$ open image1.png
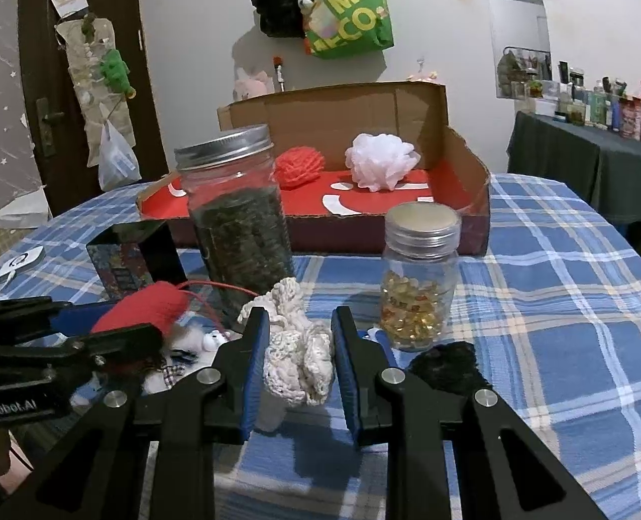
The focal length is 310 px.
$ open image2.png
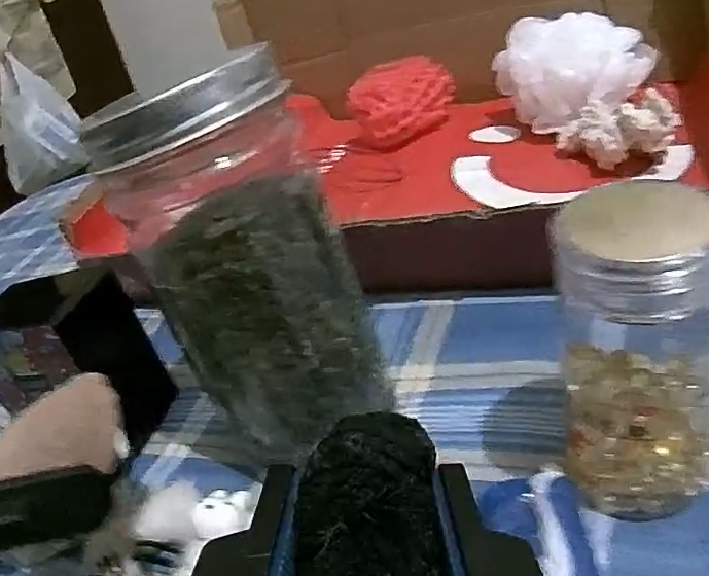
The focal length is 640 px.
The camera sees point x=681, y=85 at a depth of 38.8 cm.
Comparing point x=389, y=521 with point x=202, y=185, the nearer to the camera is point x=389, y=521.
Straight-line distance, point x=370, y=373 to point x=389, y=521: 9.2 cm.
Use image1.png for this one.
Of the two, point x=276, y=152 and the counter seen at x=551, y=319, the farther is point x=276, y=152.
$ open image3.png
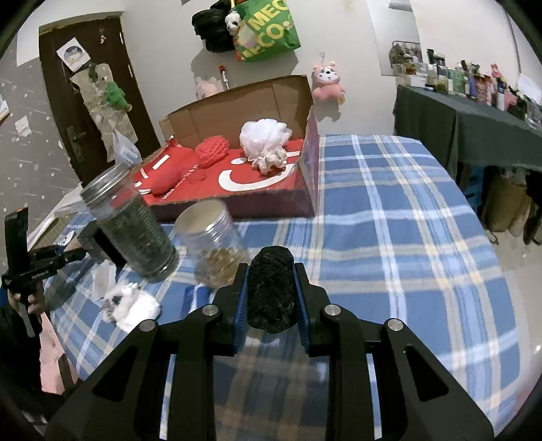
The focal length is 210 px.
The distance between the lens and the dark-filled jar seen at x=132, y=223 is 16.7 cm.
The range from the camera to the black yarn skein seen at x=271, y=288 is 10.3 cm.
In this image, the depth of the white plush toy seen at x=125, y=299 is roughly 17.3 cm.
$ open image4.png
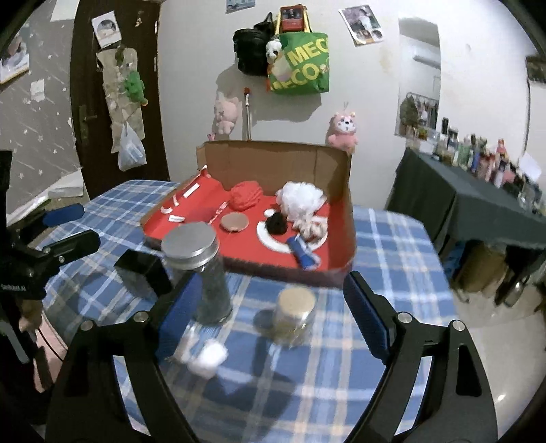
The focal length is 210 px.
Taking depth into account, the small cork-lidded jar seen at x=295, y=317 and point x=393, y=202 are 133.6 cm apart.
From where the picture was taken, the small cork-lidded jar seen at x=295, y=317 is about 17.6 cm away.
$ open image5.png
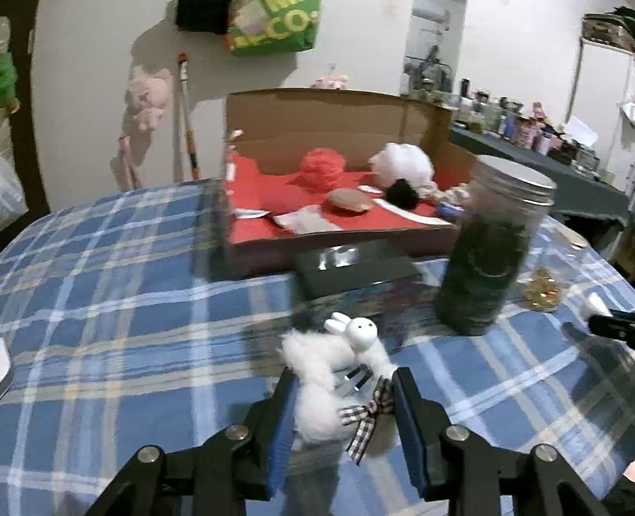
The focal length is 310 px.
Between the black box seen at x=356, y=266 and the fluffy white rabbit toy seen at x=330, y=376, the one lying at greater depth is the black box.
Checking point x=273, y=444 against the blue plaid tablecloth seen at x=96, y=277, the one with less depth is point x=273, y=444.
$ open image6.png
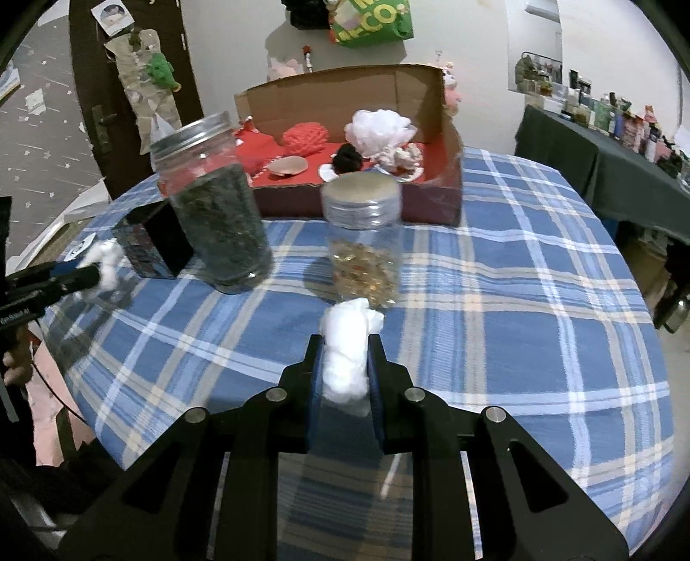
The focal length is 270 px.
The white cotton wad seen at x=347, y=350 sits 10.6 cm from the camera.
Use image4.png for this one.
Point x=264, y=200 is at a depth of 50.7 cm.
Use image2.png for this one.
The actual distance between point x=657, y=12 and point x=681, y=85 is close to 5.5 cm.
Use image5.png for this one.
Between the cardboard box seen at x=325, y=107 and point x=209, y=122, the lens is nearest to the cardboard box seen at x=325, y=107.
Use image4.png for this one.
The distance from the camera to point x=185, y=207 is 43.5 cm.
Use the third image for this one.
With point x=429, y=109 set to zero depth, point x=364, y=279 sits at -42.0 cm.
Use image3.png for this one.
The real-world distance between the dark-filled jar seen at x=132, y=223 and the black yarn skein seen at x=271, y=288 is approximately 14.8 cm.
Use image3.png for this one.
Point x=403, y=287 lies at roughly 12.9 cm from the camera.
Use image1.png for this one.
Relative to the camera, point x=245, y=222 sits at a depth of 16.4 cm.
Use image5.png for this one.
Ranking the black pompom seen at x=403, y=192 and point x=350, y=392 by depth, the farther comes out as the black pompom seen at x=403, y=192.
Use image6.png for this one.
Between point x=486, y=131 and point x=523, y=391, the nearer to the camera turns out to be point x=523, y=391.
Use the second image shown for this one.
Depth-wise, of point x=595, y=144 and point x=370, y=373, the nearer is point x=370, y=373.
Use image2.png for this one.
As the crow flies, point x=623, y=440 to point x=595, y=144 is 21.3 cm.
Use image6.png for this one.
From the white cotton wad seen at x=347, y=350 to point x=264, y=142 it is 45.9 cm.
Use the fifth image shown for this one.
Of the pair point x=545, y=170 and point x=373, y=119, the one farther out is point x=545, y=170.
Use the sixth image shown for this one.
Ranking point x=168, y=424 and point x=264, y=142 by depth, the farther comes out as point x=264, y=142.
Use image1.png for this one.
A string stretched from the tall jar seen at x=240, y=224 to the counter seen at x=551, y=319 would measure 21.0 cm.
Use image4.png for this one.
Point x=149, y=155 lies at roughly 143.9 cm from the camera.
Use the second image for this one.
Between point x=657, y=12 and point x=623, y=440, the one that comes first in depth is point x=623, y=440.
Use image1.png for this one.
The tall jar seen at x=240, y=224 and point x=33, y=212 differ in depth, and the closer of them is the tall jar seen at x=240, y=224.
